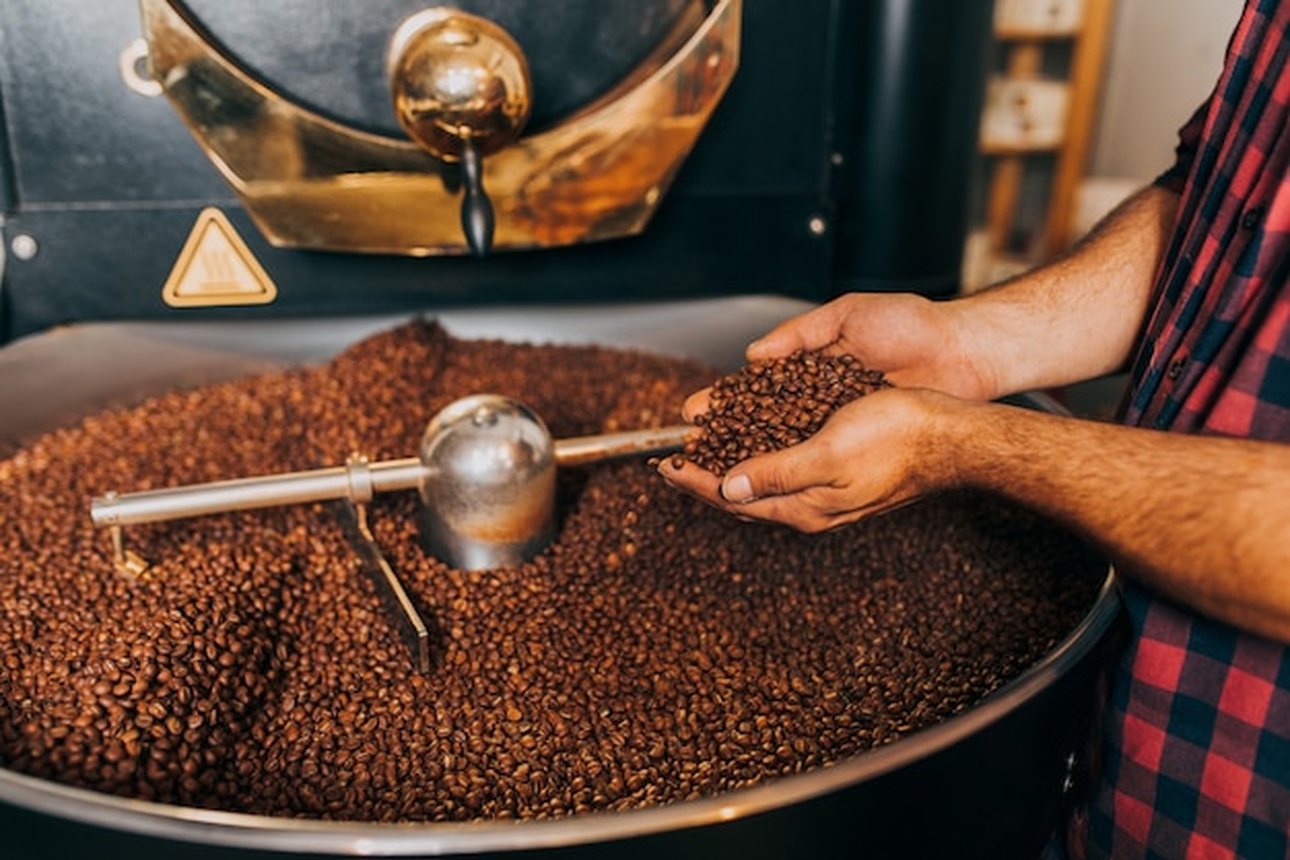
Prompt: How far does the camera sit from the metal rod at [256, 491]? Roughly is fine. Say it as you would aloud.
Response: One hundred fourteen centimetres

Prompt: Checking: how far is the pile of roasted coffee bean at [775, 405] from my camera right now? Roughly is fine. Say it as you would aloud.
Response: One hundred twelve centimetres

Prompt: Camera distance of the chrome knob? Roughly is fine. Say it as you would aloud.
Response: One hundred eighteen centimetres

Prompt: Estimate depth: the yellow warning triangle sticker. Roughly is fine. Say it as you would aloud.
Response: One hundred thirty-four centimetres

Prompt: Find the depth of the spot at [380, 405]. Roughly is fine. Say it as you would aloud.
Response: One hundred thirty-four centimetres

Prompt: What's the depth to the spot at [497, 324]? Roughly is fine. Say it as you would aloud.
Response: One hundred forty-eight centimetres

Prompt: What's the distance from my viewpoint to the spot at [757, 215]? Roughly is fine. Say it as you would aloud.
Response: One hundred forty-three centimetres

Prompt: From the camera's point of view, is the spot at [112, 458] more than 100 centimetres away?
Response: Yep

